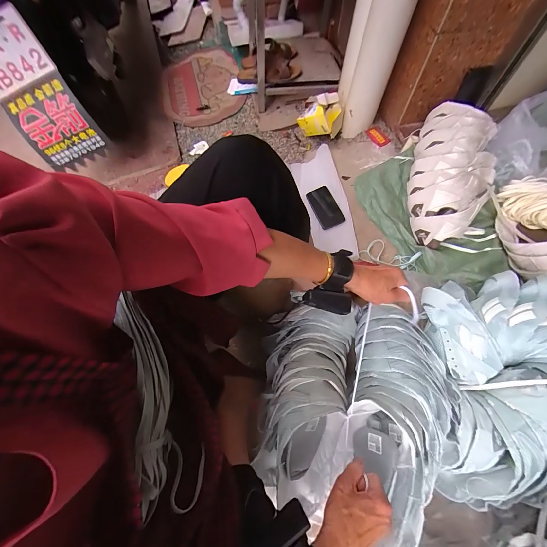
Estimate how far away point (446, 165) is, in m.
0.60
